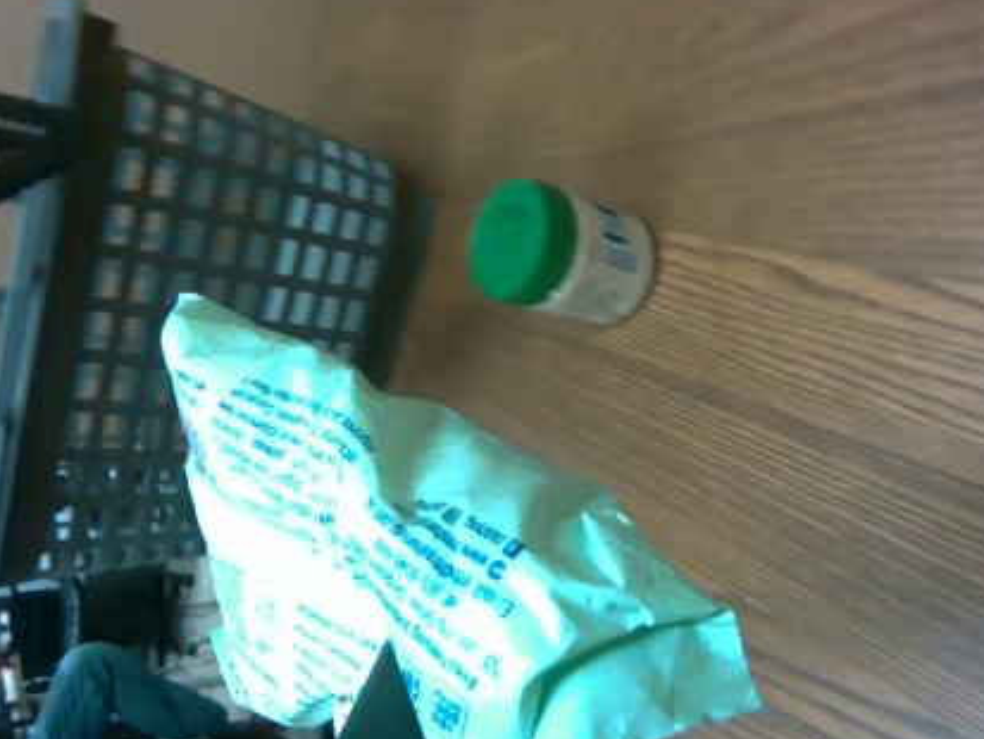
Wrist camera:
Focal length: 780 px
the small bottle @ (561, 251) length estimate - 10 centimeters
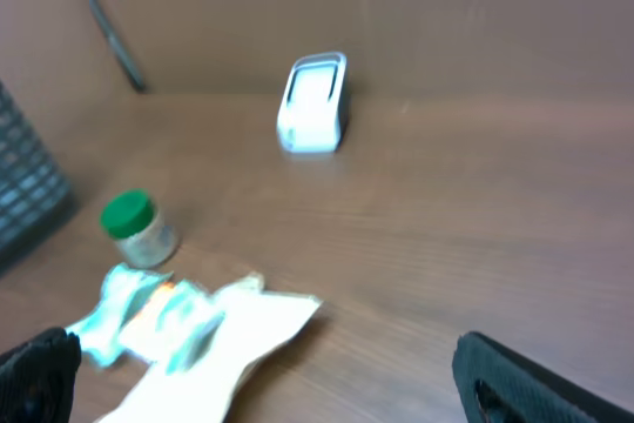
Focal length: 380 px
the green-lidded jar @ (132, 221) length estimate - 10 centimeters
